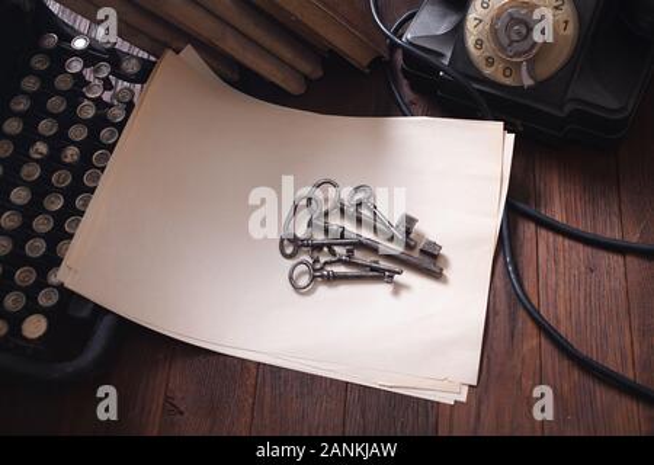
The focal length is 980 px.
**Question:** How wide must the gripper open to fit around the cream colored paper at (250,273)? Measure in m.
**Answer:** 0.175

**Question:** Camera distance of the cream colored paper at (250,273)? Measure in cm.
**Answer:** 70.2

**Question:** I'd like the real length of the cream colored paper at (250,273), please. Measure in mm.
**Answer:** 290

